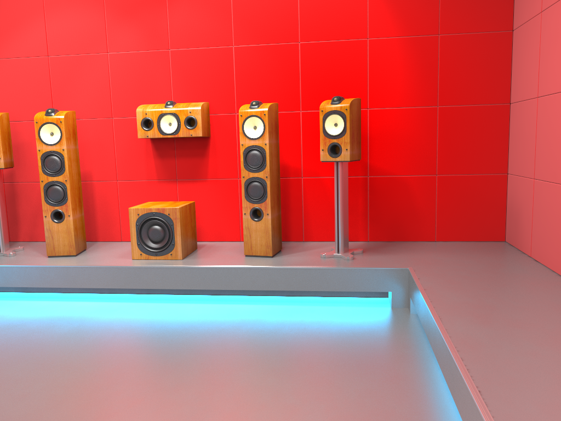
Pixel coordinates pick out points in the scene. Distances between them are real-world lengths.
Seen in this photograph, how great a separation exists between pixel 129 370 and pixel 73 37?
277 cm

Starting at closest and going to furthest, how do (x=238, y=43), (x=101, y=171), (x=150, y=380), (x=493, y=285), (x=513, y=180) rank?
(x=150, y=380)
(x=493, y=285)
(x=513, y=180)
(x=238, y=43)
(x=101, y=171)

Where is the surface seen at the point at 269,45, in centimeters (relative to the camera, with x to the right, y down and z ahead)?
(-8, -123, 362)

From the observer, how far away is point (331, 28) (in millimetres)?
3550

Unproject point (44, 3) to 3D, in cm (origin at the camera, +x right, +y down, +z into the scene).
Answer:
(-185, -162, 380)

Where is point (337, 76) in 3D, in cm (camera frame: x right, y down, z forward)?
(42, -99, 359)

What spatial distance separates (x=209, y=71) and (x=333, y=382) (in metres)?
2.55

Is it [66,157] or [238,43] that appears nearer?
[66,157]

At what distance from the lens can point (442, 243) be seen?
359cm

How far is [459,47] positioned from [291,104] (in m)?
1.27

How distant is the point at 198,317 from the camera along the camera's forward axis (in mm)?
2898

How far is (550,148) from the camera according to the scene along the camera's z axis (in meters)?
2.79

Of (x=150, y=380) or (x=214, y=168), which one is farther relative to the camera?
(x=214, y=168)

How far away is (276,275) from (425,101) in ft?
5.54

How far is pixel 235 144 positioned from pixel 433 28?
5.45ft

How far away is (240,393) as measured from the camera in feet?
6.56

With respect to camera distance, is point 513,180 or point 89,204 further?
point 89,204

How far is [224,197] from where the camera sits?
383cm

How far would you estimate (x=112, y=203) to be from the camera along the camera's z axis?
3.96 m

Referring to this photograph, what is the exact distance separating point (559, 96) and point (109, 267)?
9.47 feet

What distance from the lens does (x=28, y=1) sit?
382 centimetres

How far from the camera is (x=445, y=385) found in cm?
202

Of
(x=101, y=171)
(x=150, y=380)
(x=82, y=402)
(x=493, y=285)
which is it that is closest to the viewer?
(x=82, y=402)
